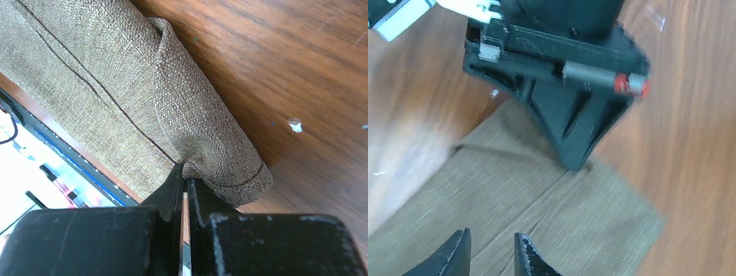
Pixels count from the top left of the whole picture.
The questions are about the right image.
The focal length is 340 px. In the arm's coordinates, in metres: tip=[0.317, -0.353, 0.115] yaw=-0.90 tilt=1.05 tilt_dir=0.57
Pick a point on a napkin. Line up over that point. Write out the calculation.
Napkin: at (513, 215)
Spot straight below the gripper: (475, 244)
Gap right in the picture ≈ 0.029 m
Gap up in the picture ≈ 0.022 m
Picture right, in the arm's axes = (cos(yaw), sin(yaw)) = (cos(-0.90), sin(-0.90)) = (0.622, -0.783)
Picture up, in the arm's axes = (-sin(yaw), cos(yaw)) = (0.783, 0.622)
Move = gap right × picture right + gap up × picture up = 0.029 × (0.622, -0.783) + 0.022 × (0.783, 0.622) = (0.035, -0.009) m
New position = tip + move = (0.317, -0.353) + (0.035, -0.009) = (0.352, -0.362) m
Distance to move = √(0.035² + (-0.009)²) = 0.036 m
Lined up before moving (within 0.02 m)? 0.036 ≥ 0.02, so no
